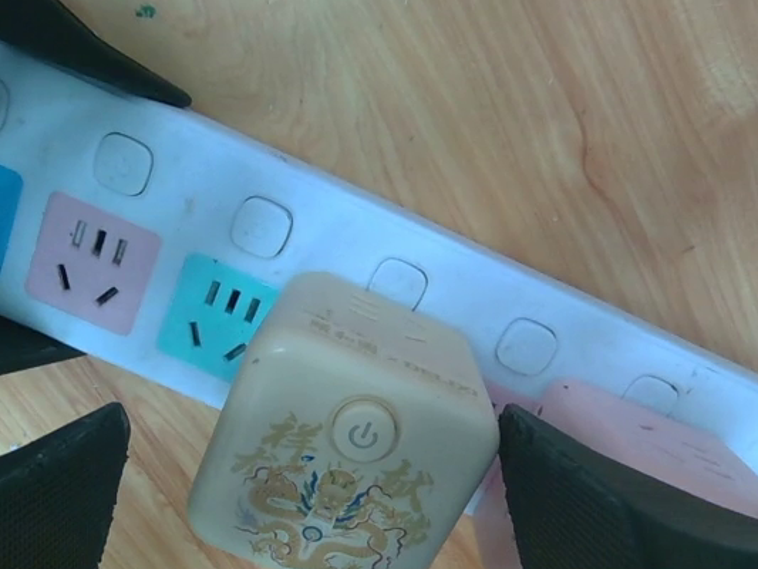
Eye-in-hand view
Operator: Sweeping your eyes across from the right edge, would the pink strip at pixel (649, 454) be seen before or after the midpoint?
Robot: Before
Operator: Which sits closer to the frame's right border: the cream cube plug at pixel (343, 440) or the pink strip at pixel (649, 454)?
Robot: The pink strip
